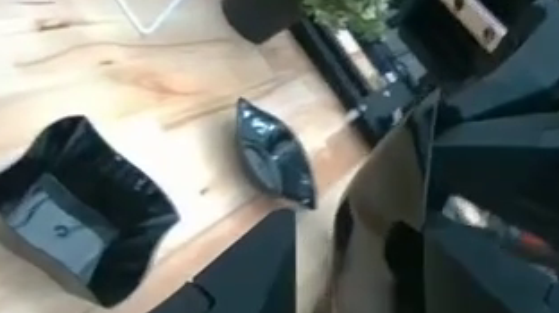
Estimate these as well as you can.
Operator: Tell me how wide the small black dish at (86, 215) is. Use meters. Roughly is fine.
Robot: 0.09 m wide.
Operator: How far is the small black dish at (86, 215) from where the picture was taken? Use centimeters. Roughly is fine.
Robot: Somewhere near 34 cm.
